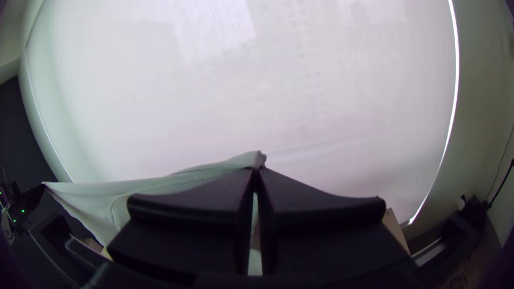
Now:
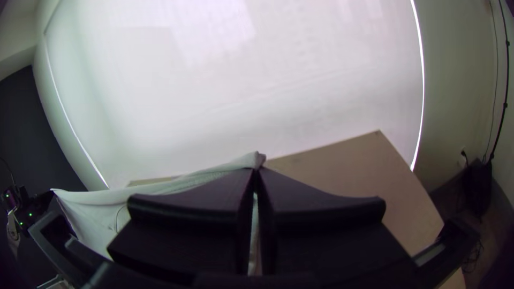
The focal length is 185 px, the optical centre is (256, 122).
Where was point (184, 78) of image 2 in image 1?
[168, 149]
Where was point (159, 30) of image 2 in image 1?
[131, 81]
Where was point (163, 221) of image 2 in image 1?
on the gripper
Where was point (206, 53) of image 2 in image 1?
[195, 124]
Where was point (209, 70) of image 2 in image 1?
[198, 146]
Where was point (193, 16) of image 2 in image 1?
[174, 70]
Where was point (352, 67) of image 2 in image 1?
[379, 149]
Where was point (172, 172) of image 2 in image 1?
hidden
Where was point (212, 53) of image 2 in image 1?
[203, 126]
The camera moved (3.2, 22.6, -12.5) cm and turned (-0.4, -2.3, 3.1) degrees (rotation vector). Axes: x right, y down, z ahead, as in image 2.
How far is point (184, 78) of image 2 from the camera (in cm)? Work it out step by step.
Match in image 1: (168, 149)
Lens distortion: too large to triangulate
Estimated depth ≈ 57.6 cm
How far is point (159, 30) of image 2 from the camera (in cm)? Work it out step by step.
Match in image 1: (131, 81)
Lens distortion: too large to triangulate
Estimated depth ≈ 50.3 cm
